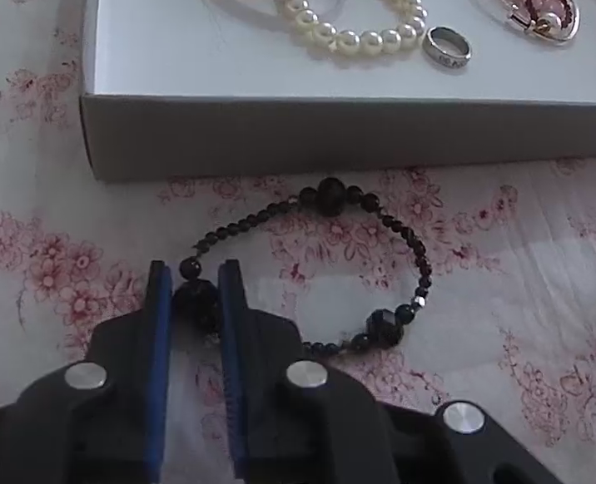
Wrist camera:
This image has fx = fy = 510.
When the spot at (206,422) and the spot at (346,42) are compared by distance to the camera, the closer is the spot at (206,422).
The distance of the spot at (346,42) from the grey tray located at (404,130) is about 6.0 cm.
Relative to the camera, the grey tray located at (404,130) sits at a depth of 14.3 cm.
